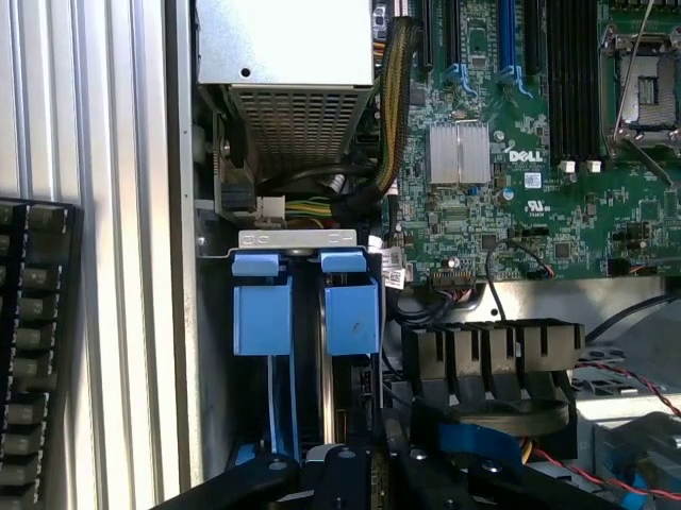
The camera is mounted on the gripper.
depth of the black ribbed fan shroud	22.9 centimetres
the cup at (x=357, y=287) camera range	can't see any cup
pixel of the small metal bracket	(x=298, y=239)
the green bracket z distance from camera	no green bracket in view
